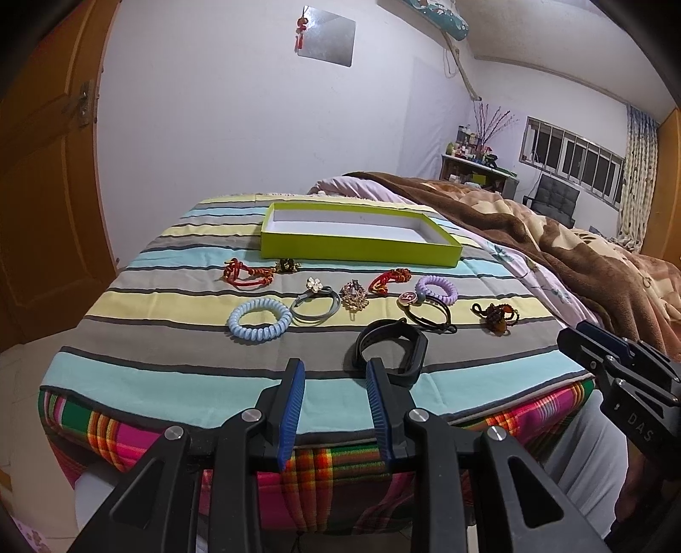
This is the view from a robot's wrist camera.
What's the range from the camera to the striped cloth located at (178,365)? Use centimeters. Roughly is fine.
Depth: 17 cm.
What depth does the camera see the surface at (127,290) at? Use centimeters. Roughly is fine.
23 cm from the camera.
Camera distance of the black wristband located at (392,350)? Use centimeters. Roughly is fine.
It's 21 cm away.
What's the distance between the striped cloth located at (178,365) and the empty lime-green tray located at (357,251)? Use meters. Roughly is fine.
Estimated: 0.24 m.
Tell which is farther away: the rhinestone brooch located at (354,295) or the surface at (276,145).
The surface at (276,145) is further.
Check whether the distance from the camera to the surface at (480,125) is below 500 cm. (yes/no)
yes
